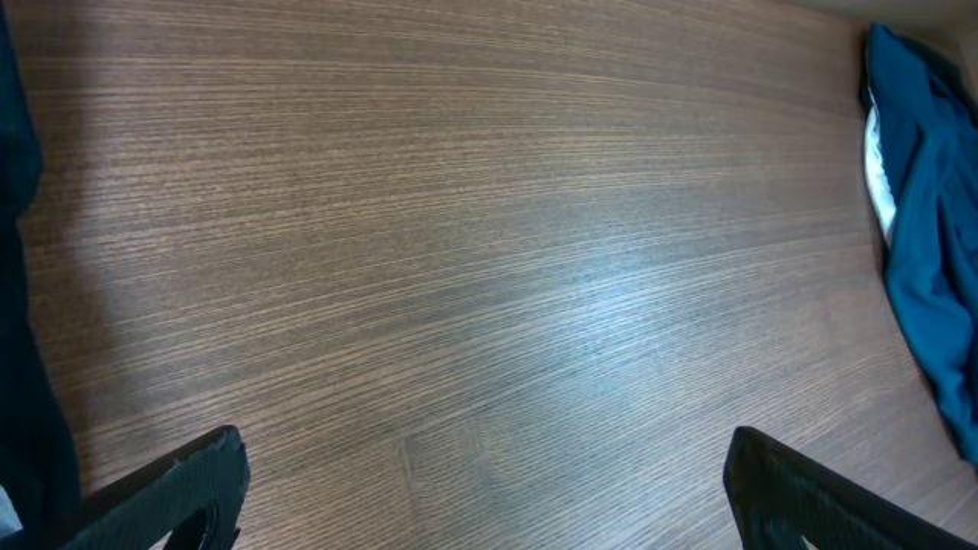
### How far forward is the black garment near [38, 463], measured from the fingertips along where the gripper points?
40 mm in the pointing direction.

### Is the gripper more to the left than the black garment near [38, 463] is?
no

